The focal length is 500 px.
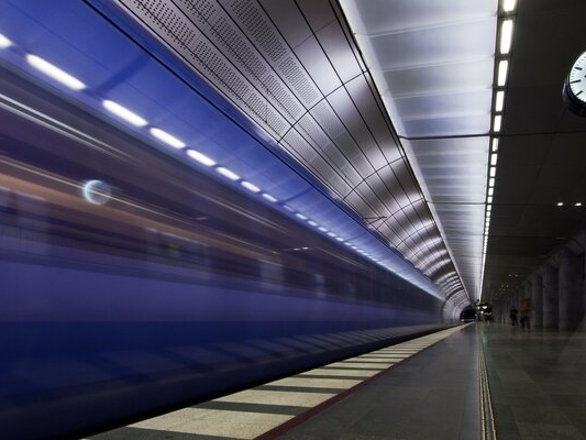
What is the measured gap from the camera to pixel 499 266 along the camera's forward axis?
41.7 metres

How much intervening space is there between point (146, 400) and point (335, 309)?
230 inches

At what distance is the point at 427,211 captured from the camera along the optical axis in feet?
71.9

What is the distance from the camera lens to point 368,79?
9.70 metres

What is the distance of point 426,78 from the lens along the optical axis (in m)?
9.83

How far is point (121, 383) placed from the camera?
3.95 m

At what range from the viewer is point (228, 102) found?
243 inches

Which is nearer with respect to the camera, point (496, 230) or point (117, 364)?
point (117, 364)

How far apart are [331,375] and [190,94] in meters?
5.20

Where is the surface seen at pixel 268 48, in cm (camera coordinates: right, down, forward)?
(-38, -272, 789)

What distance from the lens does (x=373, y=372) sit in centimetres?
898

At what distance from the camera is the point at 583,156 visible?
46.5ft

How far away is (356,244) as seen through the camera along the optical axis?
39.0ft

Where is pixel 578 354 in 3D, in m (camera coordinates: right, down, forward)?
(7.61, 3.59, 13.07)

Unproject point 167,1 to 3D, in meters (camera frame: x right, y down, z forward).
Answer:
(-1.62, -2.81, 6.42)

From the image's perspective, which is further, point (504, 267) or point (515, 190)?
point (504, 267)

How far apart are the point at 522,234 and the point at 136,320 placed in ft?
88.6

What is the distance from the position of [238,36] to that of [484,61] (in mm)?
4589

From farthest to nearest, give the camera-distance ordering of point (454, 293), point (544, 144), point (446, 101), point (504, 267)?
point (454, 293) → point (504, 267) → point (544, 144) → point (446, 101)

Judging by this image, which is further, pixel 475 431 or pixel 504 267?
pixel 504 267

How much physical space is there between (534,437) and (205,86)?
5.09m

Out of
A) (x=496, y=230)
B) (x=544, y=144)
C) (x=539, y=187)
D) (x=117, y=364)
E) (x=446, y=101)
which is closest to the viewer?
(x=117, y=364)

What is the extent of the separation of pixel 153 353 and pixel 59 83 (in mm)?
2317
